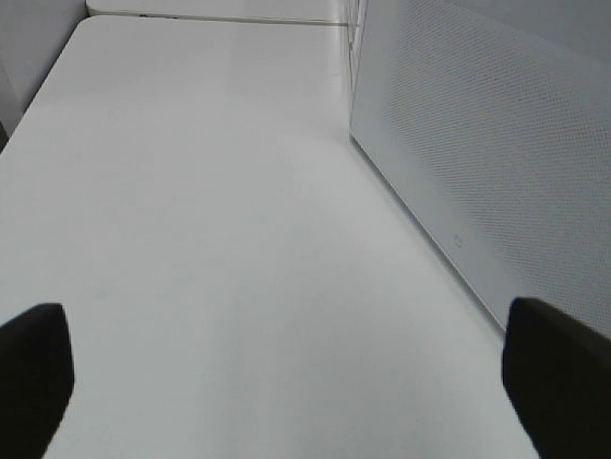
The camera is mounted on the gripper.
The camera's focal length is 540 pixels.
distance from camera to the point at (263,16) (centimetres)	66
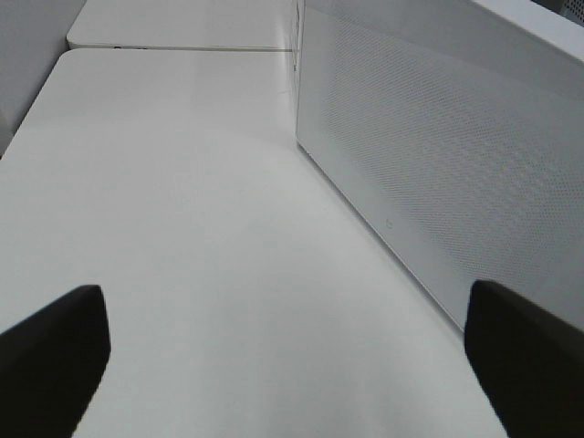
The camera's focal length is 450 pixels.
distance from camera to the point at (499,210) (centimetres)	29
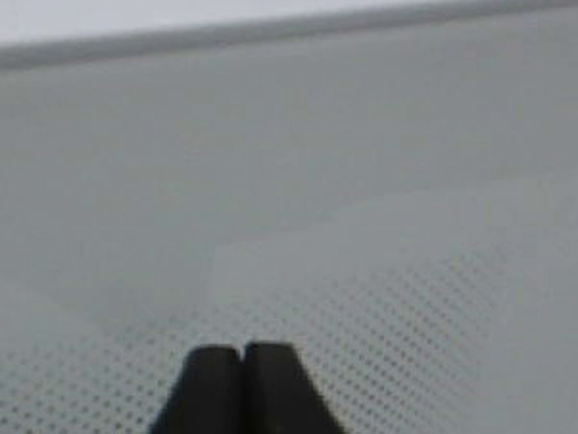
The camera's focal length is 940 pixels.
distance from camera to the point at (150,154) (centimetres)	12
